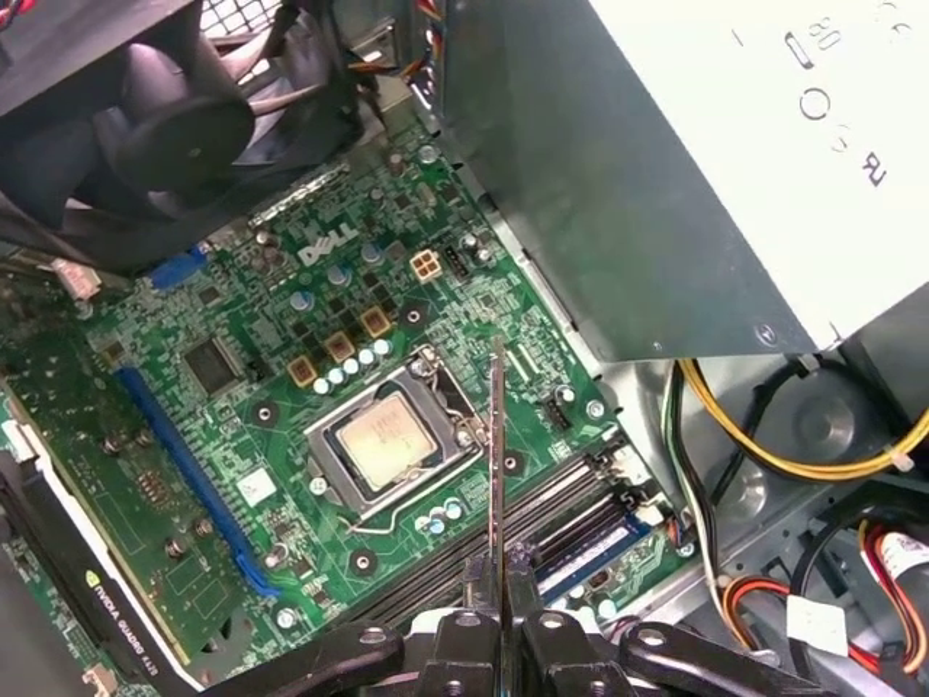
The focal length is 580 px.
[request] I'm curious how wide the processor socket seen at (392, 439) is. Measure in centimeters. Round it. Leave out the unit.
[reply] 5
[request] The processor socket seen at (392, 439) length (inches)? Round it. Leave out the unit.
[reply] 3
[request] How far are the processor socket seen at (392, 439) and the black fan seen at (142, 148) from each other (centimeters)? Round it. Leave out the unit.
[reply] 14
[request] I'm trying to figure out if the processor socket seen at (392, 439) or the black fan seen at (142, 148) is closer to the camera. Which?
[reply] black fan
